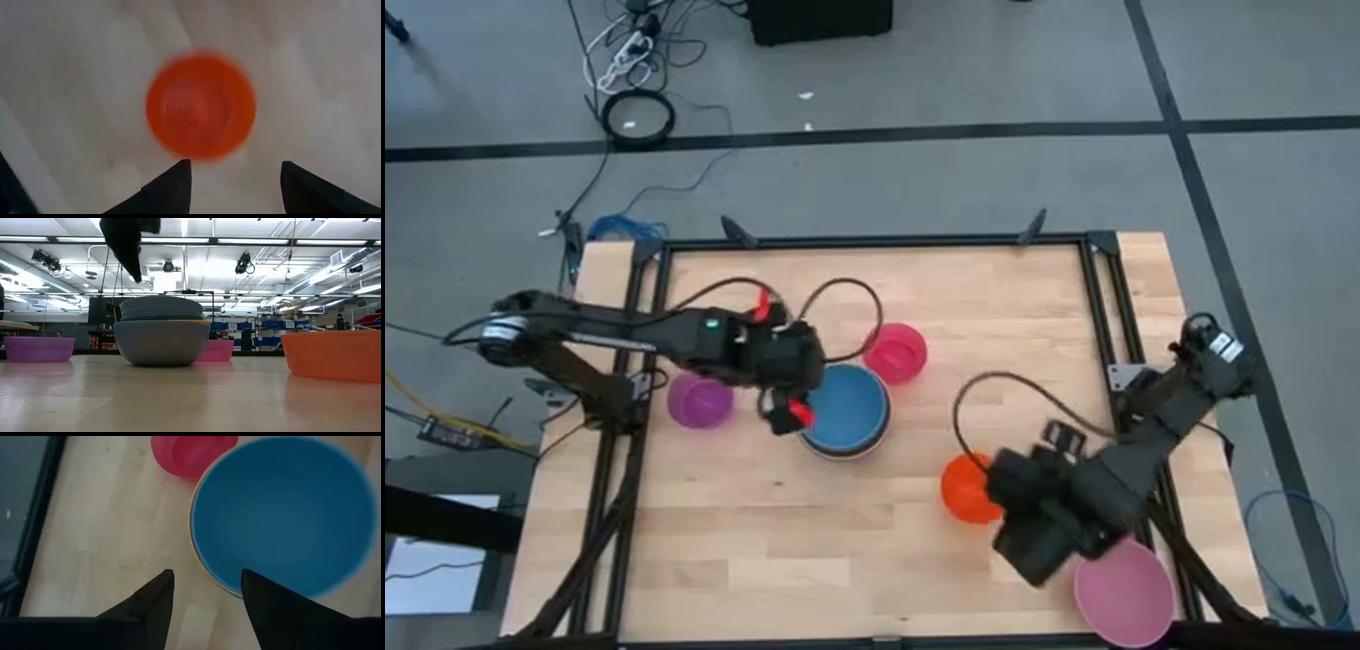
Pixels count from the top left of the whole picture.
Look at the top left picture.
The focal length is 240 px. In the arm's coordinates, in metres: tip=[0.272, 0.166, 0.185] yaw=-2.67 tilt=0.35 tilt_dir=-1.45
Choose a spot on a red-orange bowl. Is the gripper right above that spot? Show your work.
Red-orange bowl: at (201, 106)
Where the gripper would land: (202, 140)
Error right in the image ~ -0.002 m
Error up in the image ~ 0.042 m
Image right, in the arm's axes = (cos(yaw), sin(yaw)) = (cos(-2.67), sin(-2.67)) = (-0.891, -0.454)
Image up, in the arm's axes = (-sin(yaw), cos(yaw)) = (0.454, -0.891)
Move = error right * image right + error up * image up = -0.002 * (-0.891, -0.454) + 0.042 * (0.454, -0.891) = (0.021, -0.037) m
Goal = tip + move = (0.272, 0.166) + (0.021, -0.037) = (0.293, 0.129) m
Length of the move = sqrt(0.021**2 + (-0.037)**2) = 0.043 m
Lined up (within 0.02 m)? 0.043 >= 0.02, so no
